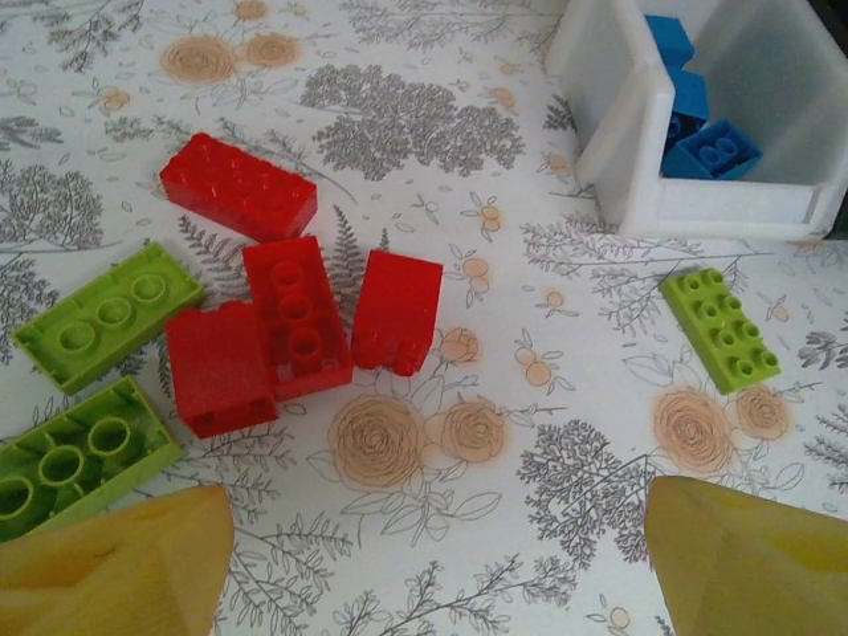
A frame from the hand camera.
Of the blue lego at 717,153 and the lime green lego at 725,338, which sits deeper in the scene? Reply in plain English. Looks like the blue lego.
Width of the red lego at 219,182 please. No need to be exact. Reply in plain English. About 3 centimetres, judging by the image.
how long is the thing, the red lego at 219,182
No need to be exact. Reply in plain English. 7 centimetres or so.
Need to know how long the lime green lego at 725,338 is before moving on. No need to be exact. Reply in plain English. 6 centimetres end to end.
What distance is the red lego at 219,182 from the camera at? No need to be exact. Reply in plain English. The depth is 23 centimetres.
Measure the blue lego at 717,153 to the red lego at 219,182, straight line. No need to be exact. Reply in plain English. They're about 27 centimetres apart.
